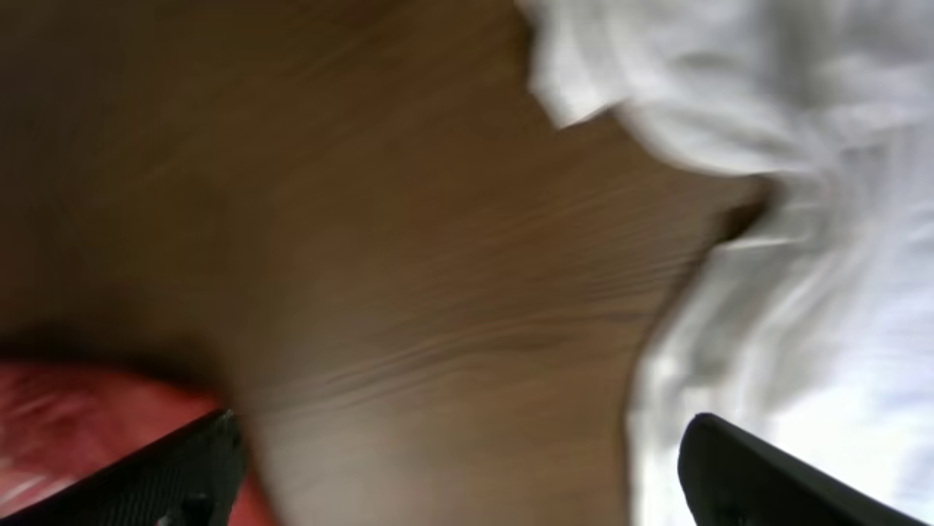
Tell me the gap between the fingertips and the white shirt at pixel x=790, y=219. Answer in mm. Just the number. -> 179
